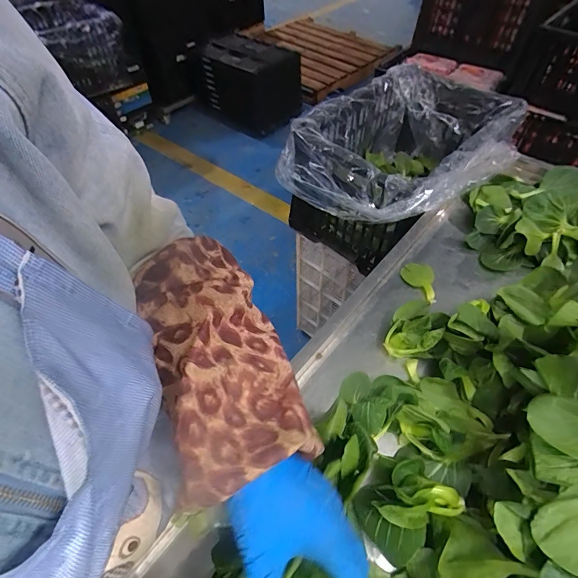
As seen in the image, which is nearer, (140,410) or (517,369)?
(140,410)

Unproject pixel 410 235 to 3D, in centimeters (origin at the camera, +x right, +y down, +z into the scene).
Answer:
(20.5, -8.9, 60.9)

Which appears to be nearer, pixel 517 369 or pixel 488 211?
pixel 517 369

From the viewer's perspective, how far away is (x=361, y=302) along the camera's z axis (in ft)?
1.74

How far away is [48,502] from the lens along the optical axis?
176 mm

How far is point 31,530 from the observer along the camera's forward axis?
0.561 feet

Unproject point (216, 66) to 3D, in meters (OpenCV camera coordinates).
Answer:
(-0.410, -1.256, 2.078)

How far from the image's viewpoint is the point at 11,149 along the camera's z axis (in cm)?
15.5

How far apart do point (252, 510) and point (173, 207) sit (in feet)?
0.84

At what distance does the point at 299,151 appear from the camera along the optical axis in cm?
79.2

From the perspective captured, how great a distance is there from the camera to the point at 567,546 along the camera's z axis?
272mm

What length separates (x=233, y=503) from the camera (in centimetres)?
23.1

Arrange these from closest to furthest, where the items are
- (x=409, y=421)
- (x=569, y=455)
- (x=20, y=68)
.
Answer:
(x=20, y=68)
(x=569, y=455)
(x=409, y=421)

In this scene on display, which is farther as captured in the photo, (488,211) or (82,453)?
(488,211)

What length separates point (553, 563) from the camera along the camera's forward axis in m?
0.27

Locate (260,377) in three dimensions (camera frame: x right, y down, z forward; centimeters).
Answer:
(-2.2, 6.8, 27.9)

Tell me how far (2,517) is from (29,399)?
0.05 metres

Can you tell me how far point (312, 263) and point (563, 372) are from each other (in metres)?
0.81

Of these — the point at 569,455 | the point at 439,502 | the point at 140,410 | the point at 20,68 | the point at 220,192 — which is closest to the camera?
the point at 20,68

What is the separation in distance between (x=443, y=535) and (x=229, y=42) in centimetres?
241.3

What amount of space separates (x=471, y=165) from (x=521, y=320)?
377 millimetres

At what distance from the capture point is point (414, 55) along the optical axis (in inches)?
63.35

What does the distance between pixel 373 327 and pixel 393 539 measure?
26.1cm
